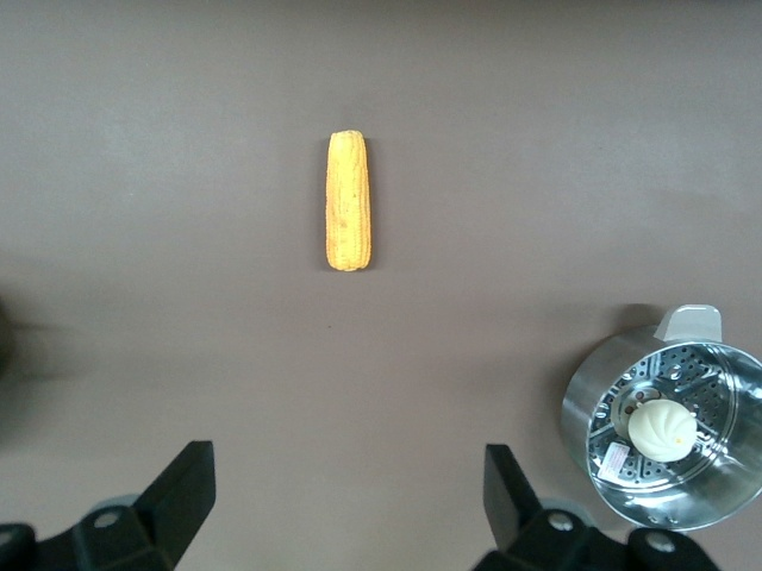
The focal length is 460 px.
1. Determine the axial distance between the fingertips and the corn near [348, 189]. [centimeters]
35.9 cm ahead.
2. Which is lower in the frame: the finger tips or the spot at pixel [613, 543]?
The spot at pixel [613, 543] is lower in the frame.
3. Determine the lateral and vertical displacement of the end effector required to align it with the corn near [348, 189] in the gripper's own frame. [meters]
It's 0.025 m left and 0.126 m up.
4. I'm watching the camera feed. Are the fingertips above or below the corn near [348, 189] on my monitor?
In the camera image, the fingertips are below the corn near [348, 189].
